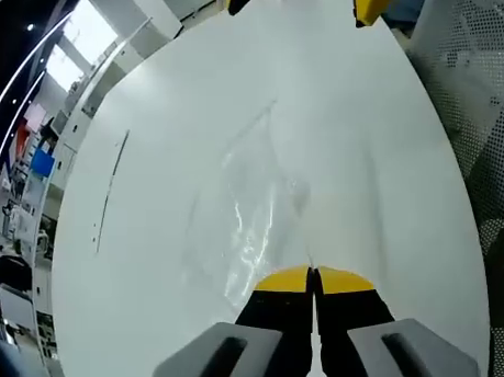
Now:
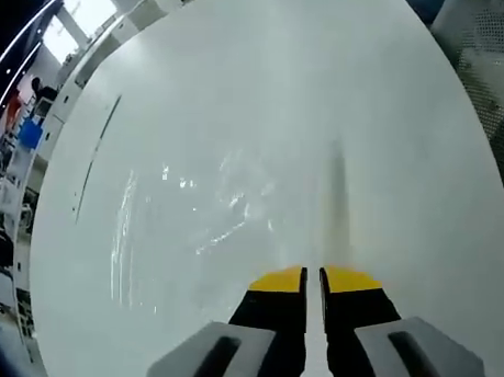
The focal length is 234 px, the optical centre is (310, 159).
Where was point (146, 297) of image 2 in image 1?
[164, 307]
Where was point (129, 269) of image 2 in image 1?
[148, 284]
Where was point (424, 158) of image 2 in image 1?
[392, 177]
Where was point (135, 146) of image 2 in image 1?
[147, 176]
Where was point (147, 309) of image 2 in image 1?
[165, 317]
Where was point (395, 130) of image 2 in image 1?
[367, 154]
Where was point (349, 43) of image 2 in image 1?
[328, 70]
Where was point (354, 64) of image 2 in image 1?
[331, 91]
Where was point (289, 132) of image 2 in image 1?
[275, 161]
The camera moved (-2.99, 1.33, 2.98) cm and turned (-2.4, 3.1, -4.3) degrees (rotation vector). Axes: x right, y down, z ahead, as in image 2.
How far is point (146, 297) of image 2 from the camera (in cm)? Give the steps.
Same point in image 1: (164, 307)
Lens distortion: too large to triangulate
Estimated depth ≈ 16.4 cm
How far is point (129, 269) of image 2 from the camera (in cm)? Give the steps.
Same point in image 1: (148, 284)
Lens distortion: too large to triangulate
Estimated depth ≈ 18.4 cm
